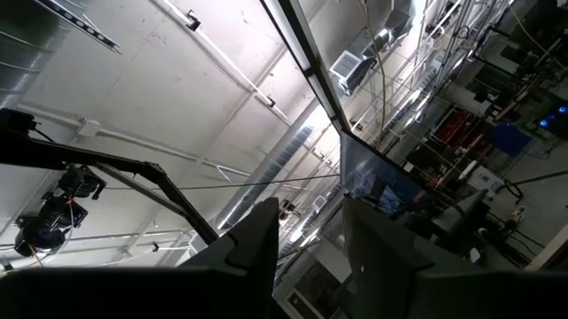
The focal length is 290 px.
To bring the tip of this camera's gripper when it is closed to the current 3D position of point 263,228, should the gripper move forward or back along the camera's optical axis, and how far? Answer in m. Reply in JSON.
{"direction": "back", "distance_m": 0.030}

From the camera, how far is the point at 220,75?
115.90 inches

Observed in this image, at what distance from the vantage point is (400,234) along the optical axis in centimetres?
7.4

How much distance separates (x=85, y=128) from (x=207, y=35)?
4.110 feet

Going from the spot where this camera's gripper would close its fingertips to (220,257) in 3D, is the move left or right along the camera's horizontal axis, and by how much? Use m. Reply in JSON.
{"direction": "left", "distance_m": 0.025}

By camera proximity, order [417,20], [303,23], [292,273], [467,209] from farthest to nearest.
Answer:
[292,273]
[417,20]
[303,23]
[467,209]

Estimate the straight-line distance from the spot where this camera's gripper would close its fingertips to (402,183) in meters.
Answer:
1.100

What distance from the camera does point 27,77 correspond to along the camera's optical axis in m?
1.310

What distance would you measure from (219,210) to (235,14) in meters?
2.841

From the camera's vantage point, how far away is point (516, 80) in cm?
474.9

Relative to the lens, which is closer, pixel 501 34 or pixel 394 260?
pixel 394 260

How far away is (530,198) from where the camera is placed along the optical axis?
370.2 centimetres

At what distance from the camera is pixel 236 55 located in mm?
2937

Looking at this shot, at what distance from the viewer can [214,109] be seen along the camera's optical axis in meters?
3.179

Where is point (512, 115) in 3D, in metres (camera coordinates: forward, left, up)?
(4.856, -3.864, 0.770)

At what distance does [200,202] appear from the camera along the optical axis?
13.089 ft

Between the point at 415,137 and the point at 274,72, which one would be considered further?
the point at 415,137

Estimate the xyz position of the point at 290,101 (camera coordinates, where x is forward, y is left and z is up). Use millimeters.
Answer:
(4112, -89, 846)

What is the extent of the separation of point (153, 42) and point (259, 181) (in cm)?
229.3

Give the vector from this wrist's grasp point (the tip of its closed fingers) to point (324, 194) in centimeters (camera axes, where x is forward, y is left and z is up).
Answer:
(568.8, -78.9, -65.1)

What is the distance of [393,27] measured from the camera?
4348 mm

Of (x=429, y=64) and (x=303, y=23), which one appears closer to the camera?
(x=303, y=23)

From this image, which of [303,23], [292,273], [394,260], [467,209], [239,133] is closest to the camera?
[394,260]

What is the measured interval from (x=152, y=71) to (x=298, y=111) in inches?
94.07

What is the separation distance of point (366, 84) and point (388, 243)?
5.230 meters

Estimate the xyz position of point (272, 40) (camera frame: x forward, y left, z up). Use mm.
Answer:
(3154, 135, 1321)

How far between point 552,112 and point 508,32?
5.193 feet
